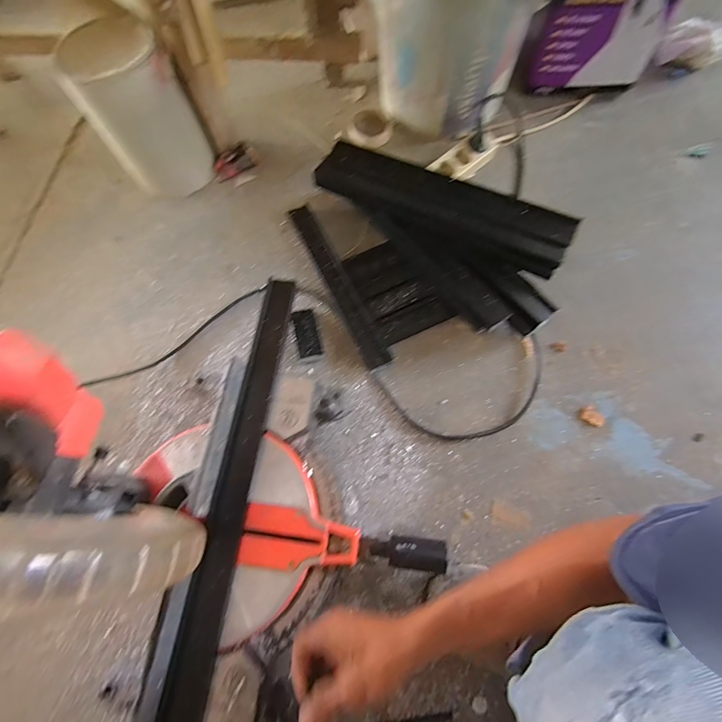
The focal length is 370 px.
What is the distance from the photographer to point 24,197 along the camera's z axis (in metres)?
0.811

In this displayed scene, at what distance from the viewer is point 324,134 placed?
31.44 inches

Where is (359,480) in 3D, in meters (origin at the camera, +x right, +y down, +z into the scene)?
(-0.002, 0.181, 0.560)

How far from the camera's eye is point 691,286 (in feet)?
2.121

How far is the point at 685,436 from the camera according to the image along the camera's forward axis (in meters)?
0.557

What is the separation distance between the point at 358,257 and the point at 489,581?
0.528 m

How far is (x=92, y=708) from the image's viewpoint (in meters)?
0.472

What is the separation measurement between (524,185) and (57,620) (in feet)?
3.503

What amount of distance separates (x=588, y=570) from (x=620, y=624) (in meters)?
0.177

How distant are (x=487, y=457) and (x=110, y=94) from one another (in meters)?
0.816

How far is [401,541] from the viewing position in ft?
1.576

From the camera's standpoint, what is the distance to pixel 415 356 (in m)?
0.622

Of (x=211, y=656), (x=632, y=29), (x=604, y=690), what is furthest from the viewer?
(x=632, y=29)

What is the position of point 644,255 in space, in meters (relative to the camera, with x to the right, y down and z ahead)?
(0.511, -0.190, 0.664)

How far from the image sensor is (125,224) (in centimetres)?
75.0

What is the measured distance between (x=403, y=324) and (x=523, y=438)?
0.263 m

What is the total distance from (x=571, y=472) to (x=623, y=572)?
319mm

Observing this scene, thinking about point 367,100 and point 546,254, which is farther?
point 367,100

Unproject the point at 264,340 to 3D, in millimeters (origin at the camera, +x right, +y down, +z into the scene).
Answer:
(-144, -31, 552)

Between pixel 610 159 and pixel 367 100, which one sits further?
pixel 367 100

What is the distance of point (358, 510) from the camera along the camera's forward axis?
0.544 metres

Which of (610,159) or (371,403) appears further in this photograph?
(610,159)

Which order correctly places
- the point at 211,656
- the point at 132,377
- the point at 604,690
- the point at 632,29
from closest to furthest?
the point at 604,690
the point at 211,656
the point at 132,377
the point at 632,29
